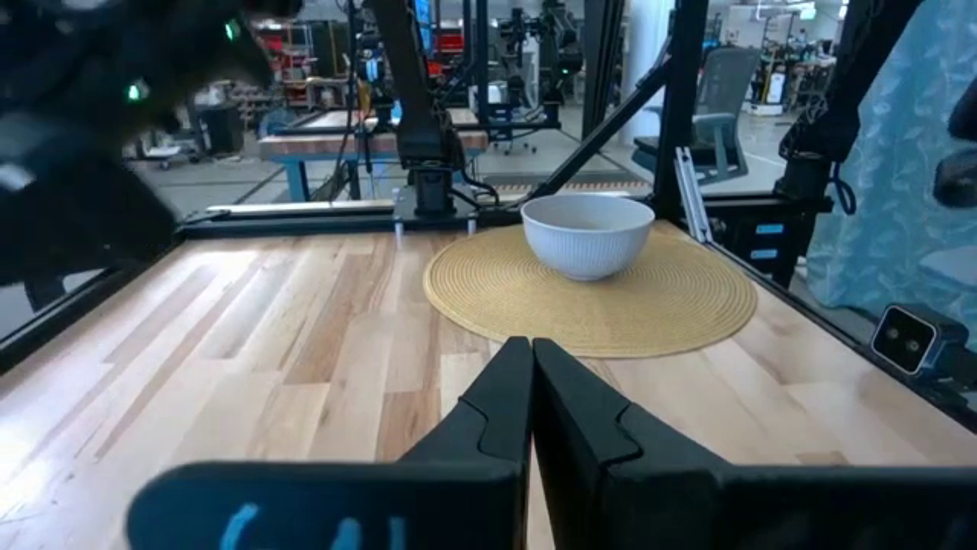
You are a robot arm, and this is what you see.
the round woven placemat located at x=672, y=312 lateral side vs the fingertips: right
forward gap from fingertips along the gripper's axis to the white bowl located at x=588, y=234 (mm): 402
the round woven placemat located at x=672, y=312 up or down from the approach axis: down
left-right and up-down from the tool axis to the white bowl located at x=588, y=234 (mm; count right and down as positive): 88, 77
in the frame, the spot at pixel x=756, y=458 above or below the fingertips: below
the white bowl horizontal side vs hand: right
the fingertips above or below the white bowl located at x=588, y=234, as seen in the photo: below
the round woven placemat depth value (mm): 507
